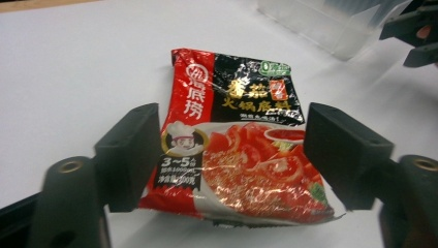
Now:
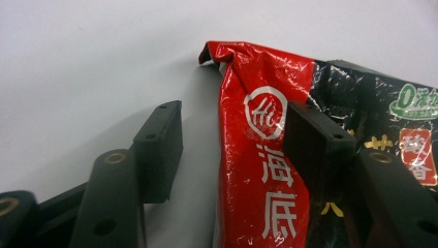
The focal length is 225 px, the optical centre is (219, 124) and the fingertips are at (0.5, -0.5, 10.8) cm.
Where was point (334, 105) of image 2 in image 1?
[226, 68]
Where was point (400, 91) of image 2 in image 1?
[260, 64]
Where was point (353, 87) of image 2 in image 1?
[234, 61]
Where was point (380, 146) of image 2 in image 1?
[258, 87]
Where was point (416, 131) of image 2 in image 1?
[277, 81]
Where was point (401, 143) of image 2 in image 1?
[270, 86]
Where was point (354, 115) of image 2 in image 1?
[238, 73]
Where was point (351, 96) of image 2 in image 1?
[235, 65]
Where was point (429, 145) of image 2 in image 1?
[283, 85]
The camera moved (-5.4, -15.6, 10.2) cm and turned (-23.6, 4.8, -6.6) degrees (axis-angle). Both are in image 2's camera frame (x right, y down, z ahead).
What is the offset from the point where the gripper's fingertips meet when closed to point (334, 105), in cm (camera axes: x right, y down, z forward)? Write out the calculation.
Same point in image 1: (226, 68)
Lens distortion: small
With the camera's turn undone = (226, 68) rotated by (23.6, -4.8, 6.6) degrees = (220, -48)
Disparity in y = -48 − 105 = -153 px
Pixels from centre = -48 − 124 = -172 px
Depth = (focal length × move down − pixels from centre × move ahead) ÷ disparity = (225 × (-15.6) − (-172) × 10.2) ÷ (-153) = (-3510 − (-1754.4)) ÷ (-153) = -1755.6 ÷ (-153) = 11.5 cm
Right of the camera = (x − centre x) × depth ÷ focal length = (334 − 219) × 11.5 ÷ 225 = 5.9 cm
Down from the camera = (y − centre y) × depth ÷ focal length = (105 − 124) × 11.5 ÷ 225 = -1.0 cm
Offset = (right, down, depth) − fingertips = (5.9, -1.0, 11.5) − (0.5, -0.5, 10.8) = (5.4, -0.5, 0.7) cm
Between the fingers? no
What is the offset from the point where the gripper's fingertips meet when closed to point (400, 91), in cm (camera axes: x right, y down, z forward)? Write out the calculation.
Same point in image 1: (260, 64)
Lens distortion: small
With the camera's turn undone = (260, 64) rotated by (23.6, -4.8, 6.6) degrees = (262, -47)
Disparity in x = 262 − 400 = -138 px
Pixels from centre = 262 − 219 = 43 px
Depth = (focal length × move right − pixels from centre × move ahead) ÷ disparity = (225 × (-5.4) − 43 × 10.2) ÷ (-138) = (-1215 − 438.6) ÷ (-138) = -1653.6 ÷ (-138) = 12.0 cm
Right of the camera ≈ 9.8 cm
Down from the camera ≈ -1.8 cm
Offset = (right, down, depth) − fingertips = (9.8, -1.8, 12.0) − (0.5, -0.5, 10.8) = (9.3, -1.3, 1.2) cm
Between the fingers? no
